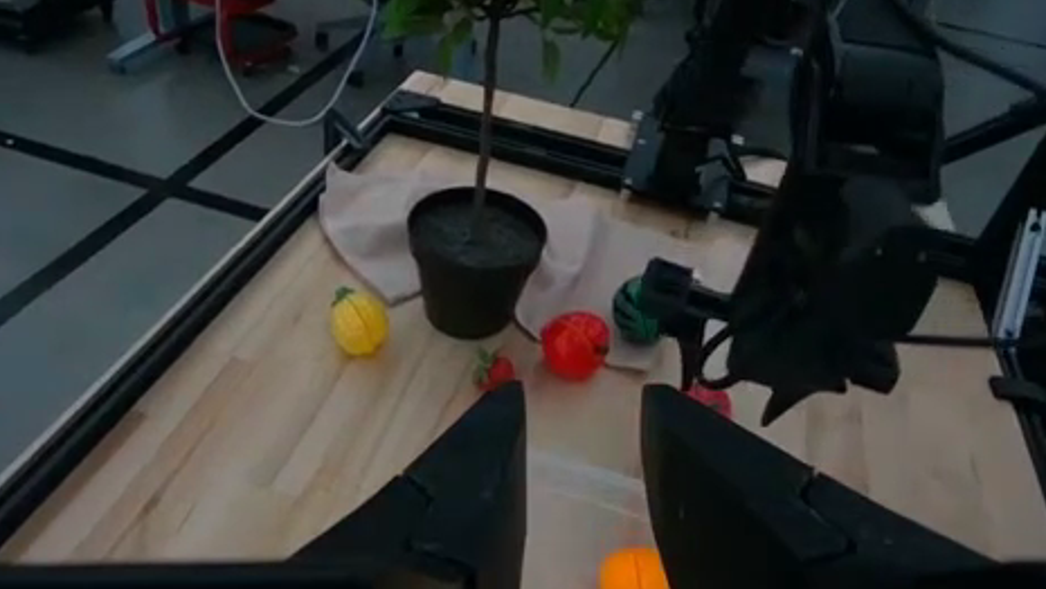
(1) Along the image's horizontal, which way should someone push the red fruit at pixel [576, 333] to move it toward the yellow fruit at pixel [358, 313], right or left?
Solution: Left
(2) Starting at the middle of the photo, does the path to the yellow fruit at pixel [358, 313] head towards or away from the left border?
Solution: Towards
